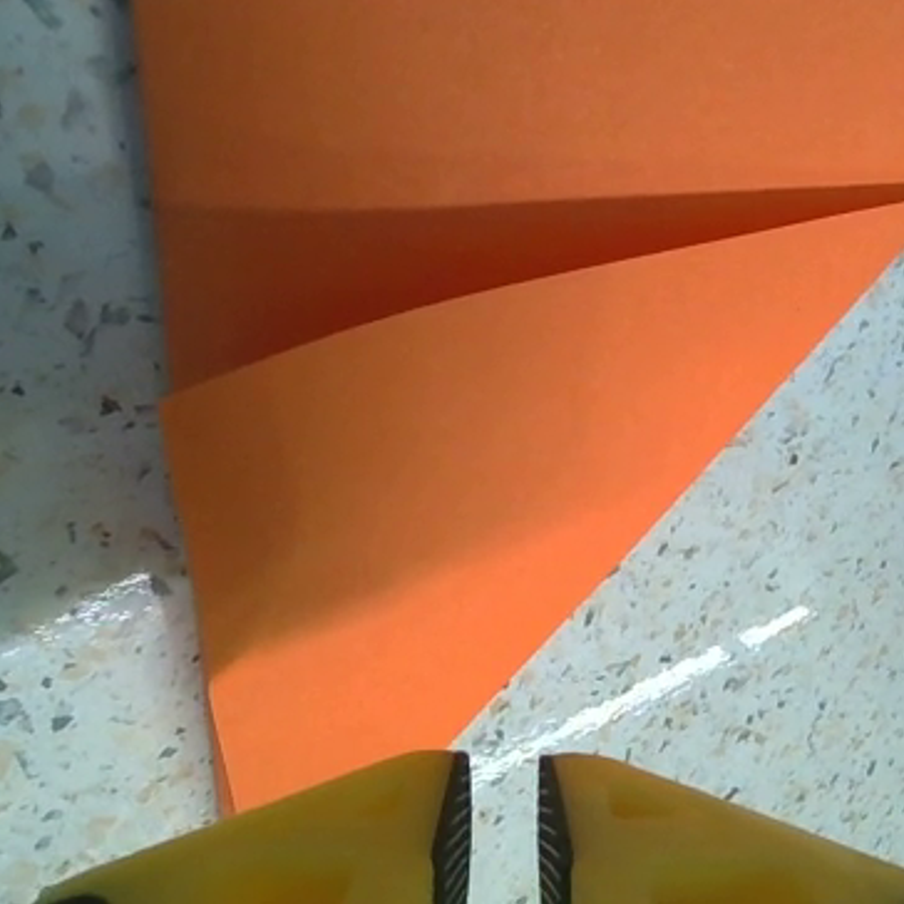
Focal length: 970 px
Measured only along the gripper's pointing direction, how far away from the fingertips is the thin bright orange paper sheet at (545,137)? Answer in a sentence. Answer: The forward offset of the thin bright orange paper sheet at (545,137) from the gripper's fingertips along the gripper's axis is 2.0 inches.
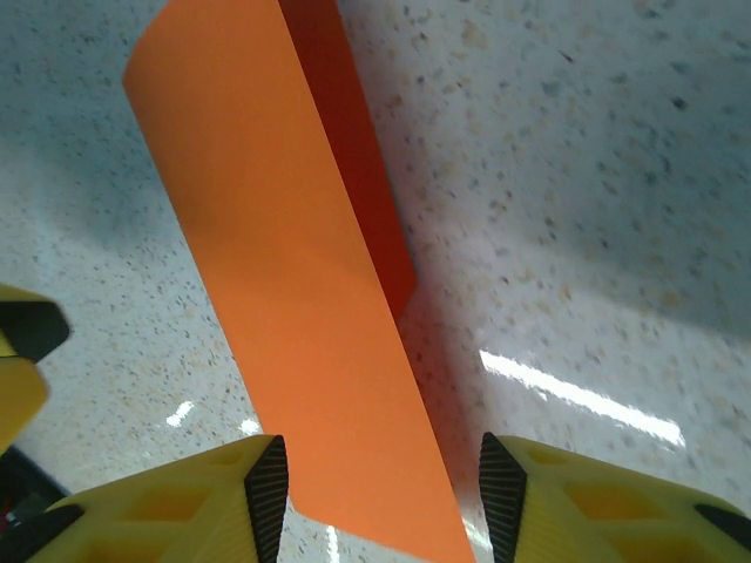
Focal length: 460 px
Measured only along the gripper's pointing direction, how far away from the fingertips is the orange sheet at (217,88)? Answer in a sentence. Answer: The forward offset of the orange sheet at (217,88) from the gripper's fingertips along the gripper's axis is 3.1 inches.
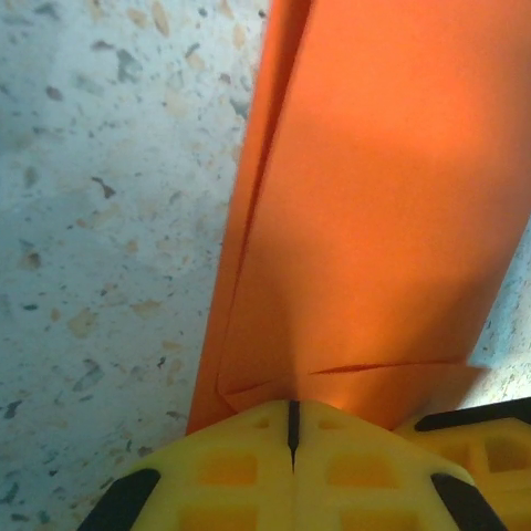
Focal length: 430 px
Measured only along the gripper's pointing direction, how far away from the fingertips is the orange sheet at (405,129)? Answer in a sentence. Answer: The forward offset of the orange sheet at (405,129) from the gripper's fingertips along the gripper's axis is 0.7 inches.
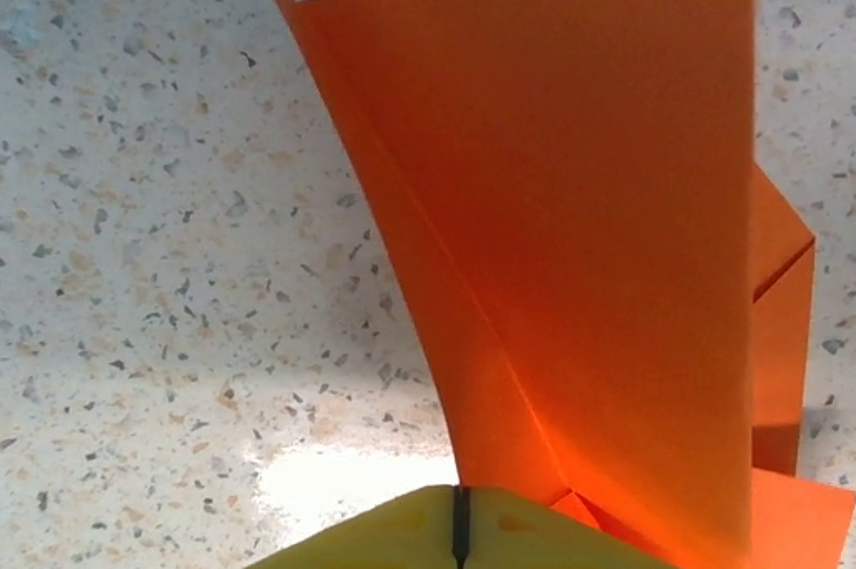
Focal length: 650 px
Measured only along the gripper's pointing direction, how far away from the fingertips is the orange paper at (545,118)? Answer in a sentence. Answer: The forward offset of the orange paper at (545,118) from the gripper's fingertips along the gripper's axis is 1.3 inches.
